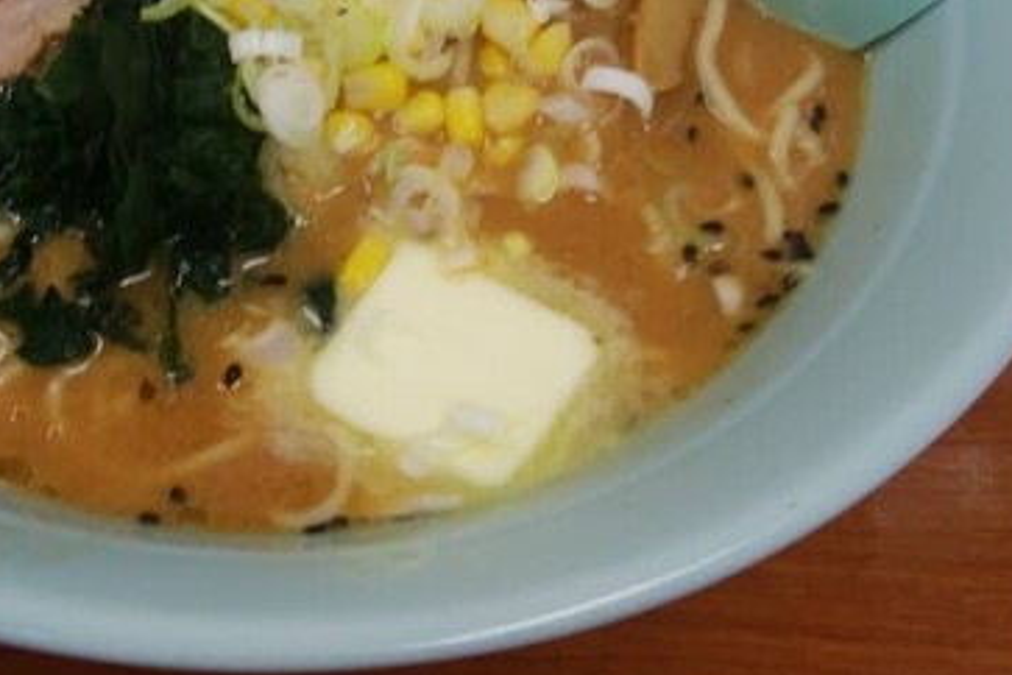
Estimate the distance between the camera and the wakame seaweed. I need it in m. Roughly is fine.
roughly 0.35 m
Distance, the wakame seaweed located at (110,174) to the pat of butter located at (453,366) in m? Roughly is fine.
roughly 0.05 m
I need to know: is the pat of butter over 0.18 m from the camera? Return a boolean.
true
Estimate, in the real 3D scene, the distance from the spot at pixel (1002,260) to the spot at pixel (383,514). I need it in m. Roughly is fine.
roughly 0.07 m
Which lies at a shorter distance from the camera: the spot at pixel (151,210) or the spot at pixel (734,522)?
the spot at pixel (734,522)
Determine whether the spot at pixel (1002,260) is positioned at a distance of less than 0.62 m from the camera. Return a boolean.
true
Give the depth of the spot at pixel (383,514) relative to the camera. I need it in m. Roughly is fine.
roughly 0.32 m
